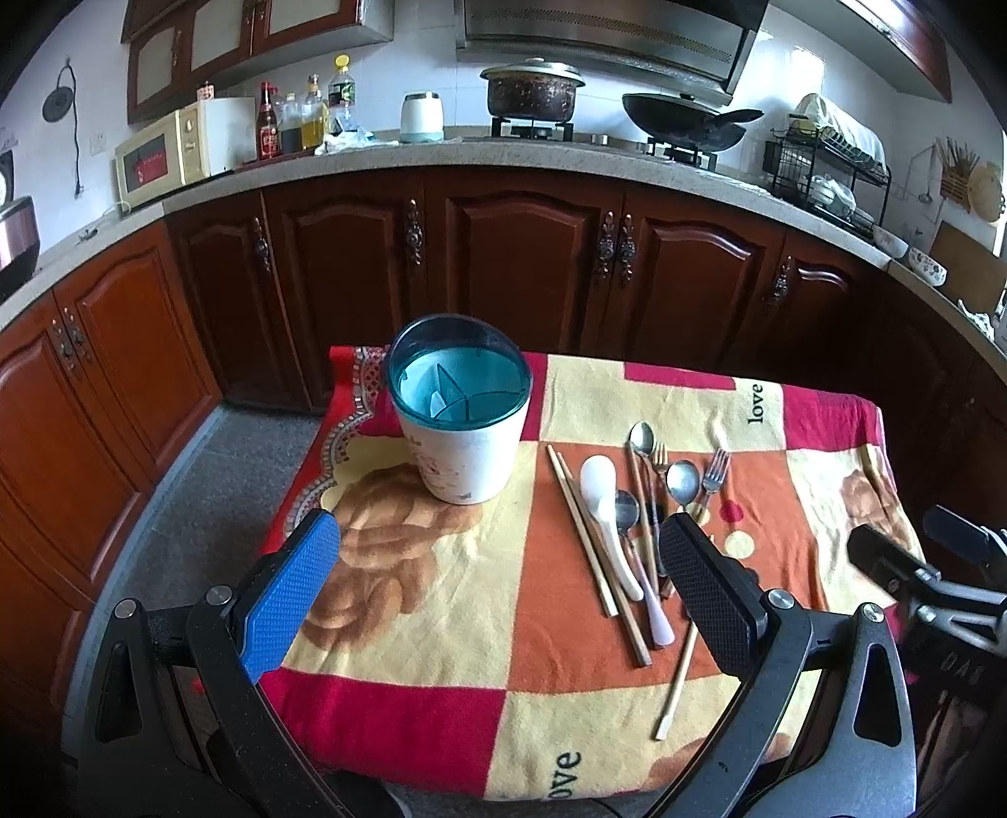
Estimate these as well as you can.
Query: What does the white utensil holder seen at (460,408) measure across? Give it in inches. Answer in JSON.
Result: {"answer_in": 4.5}
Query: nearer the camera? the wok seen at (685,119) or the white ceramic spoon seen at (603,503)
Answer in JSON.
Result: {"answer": "white ceramic spoon"}
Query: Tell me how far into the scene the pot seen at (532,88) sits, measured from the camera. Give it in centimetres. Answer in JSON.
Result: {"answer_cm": 64.5}
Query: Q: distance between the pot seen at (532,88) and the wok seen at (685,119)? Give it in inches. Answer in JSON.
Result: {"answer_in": 14.4}
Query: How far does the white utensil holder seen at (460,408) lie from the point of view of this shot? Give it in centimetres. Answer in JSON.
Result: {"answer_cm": 33.5}
